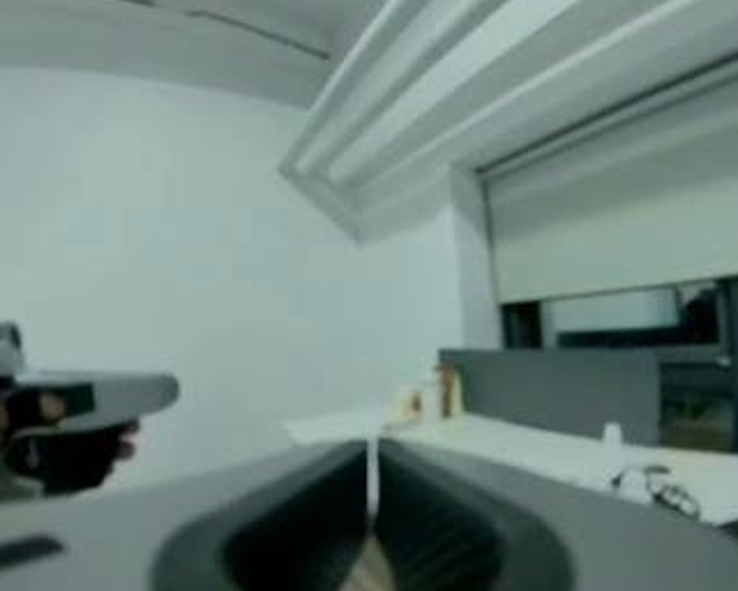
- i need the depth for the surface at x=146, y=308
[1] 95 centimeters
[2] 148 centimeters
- 2
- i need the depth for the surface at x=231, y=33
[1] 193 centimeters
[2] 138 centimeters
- 1
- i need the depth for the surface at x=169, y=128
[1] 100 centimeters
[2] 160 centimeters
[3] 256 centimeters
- 2
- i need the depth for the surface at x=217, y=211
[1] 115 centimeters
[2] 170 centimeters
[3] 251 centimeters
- 2
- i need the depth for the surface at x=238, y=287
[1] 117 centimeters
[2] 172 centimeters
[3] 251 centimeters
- 2
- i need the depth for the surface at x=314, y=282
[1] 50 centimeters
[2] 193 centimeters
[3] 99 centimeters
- 2
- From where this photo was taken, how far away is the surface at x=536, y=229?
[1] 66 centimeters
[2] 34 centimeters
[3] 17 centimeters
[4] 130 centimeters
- 4
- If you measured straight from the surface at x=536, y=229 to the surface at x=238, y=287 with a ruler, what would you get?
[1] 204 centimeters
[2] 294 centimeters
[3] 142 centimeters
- 3
